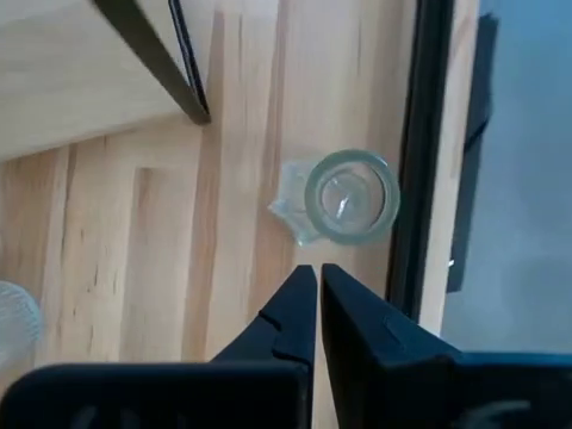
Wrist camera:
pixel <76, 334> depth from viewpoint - 10.7 in
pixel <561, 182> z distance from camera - 41.0 in
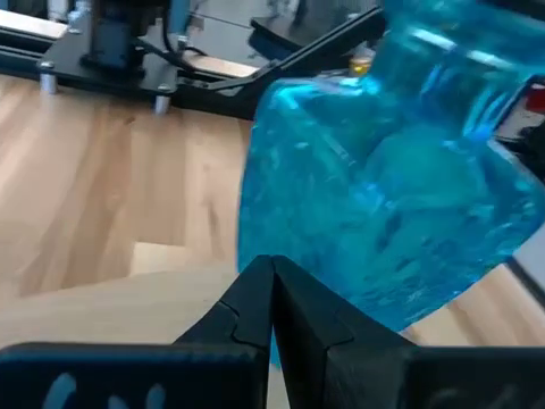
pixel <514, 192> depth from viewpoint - 4.1 in
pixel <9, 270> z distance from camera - 7.3 in
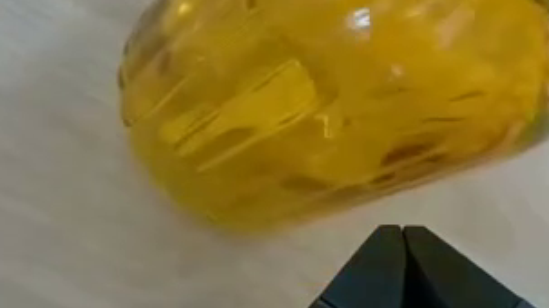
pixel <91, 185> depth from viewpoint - 4.9 in
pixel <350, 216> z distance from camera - 6.1 in
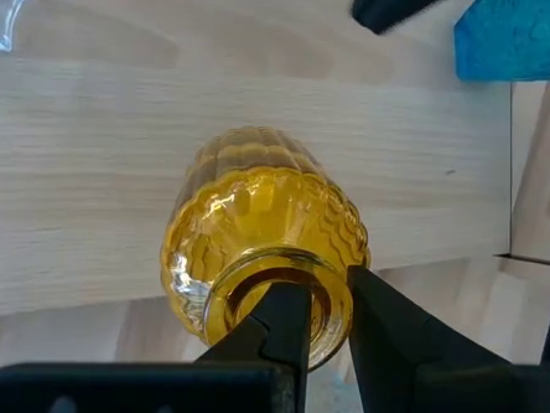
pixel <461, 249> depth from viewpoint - 11.7 in
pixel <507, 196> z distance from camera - 12.3 in
